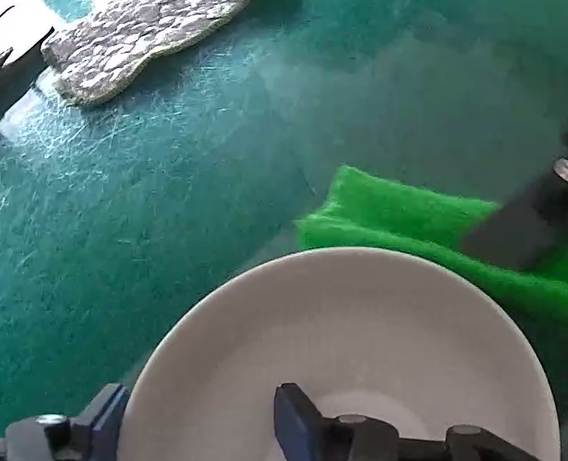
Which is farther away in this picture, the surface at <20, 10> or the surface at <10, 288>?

The surface at <20, 10>

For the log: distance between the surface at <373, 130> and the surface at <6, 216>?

0.200 m

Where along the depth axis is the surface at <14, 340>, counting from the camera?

0.220 m

